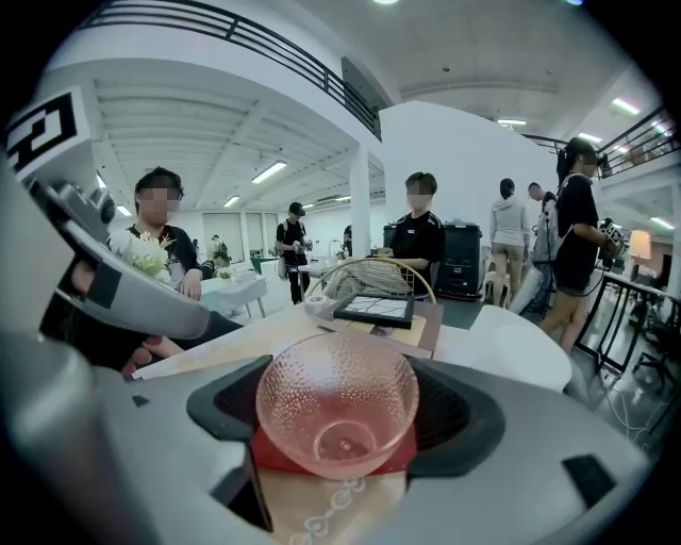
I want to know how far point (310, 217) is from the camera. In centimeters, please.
483.2
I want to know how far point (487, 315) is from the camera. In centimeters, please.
15.4
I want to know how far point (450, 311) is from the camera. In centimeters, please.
164.8
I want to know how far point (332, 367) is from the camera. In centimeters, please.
9.8
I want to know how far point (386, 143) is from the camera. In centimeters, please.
242.3
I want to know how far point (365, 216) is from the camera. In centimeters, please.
227.9
